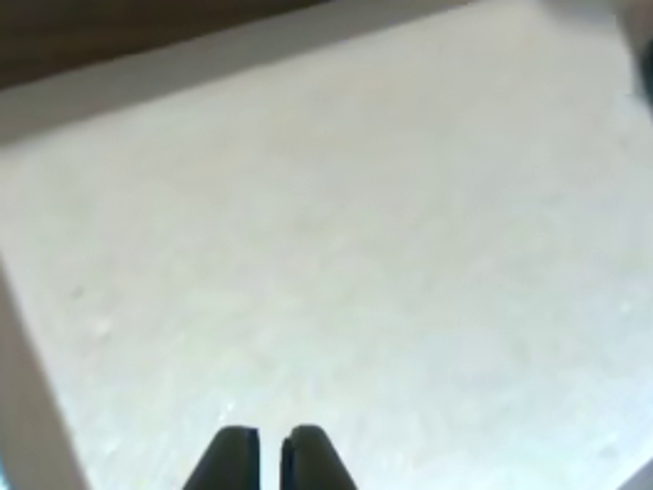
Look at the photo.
Input: In this photo, does the point at 105,426 lie less than 290 mm from the point the shot was taken from?
A) Yes B) No
Output: A
Input: how far away is the point at 236,476 from the camera in this shot
A) 37 mm B) 379 mm C) 174 mm D) 80 mm
Output: D
Input: how far between the point at 241,355 and the point at 243,53
A) 23 mm B) 79 mm C) 42 mm
Output: B
Input: Give the depth of the point at 243,53 relative to the camera.
A) 206 mm B) 130 mm
Output: A
